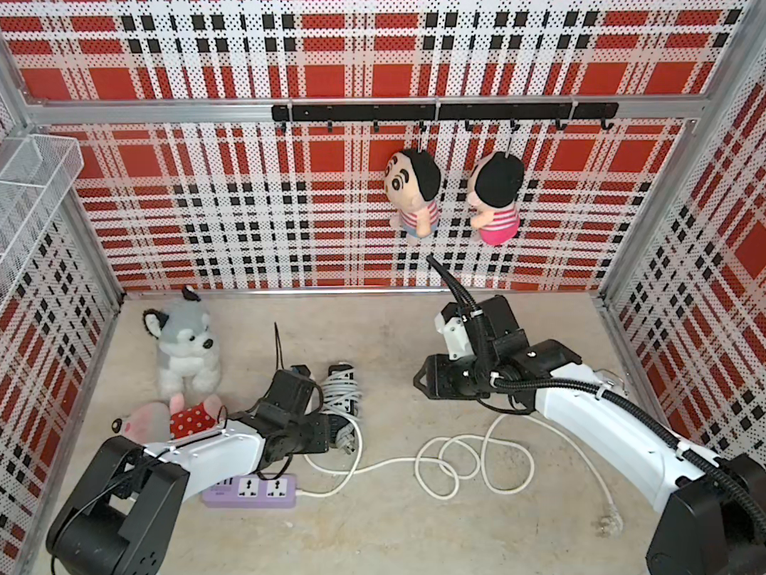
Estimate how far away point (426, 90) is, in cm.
91.2
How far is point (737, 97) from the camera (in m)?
0.880
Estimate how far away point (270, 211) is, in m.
1.120
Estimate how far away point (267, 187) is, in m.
1.073
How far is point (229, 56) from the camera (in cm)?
86.3
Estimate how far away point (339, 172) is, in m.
1.044
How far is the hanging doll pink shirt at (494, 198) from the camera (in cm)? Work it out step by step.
Actual size ≈ 17.7 cm
Endpoints: (490, 246), (497, 151)
Size in pixels = √((497 - 490)² + (246 - 151)²) = 95 px
Focal length ≈ 520 px
Depth = focal length · actual size / size in pixels = 520 · 17.7 / 95 = 96.9 cm
